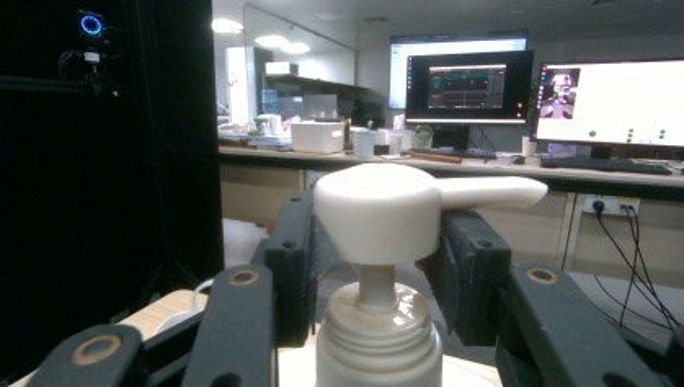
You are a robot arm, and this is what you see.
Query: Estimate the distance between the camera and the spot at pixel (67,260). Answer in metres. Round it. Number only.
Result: 1.3
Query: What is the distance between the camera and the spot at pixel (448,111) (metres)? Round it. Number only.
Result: 1.9
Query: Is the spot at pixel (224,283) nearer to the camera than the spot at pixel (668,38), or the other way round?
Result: spot at pixel (224,283)
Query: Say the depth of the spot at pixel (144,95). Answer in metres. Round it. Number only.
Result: 1.3
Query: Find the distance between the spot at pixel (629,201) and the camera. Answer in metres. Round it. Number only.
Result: 1.3
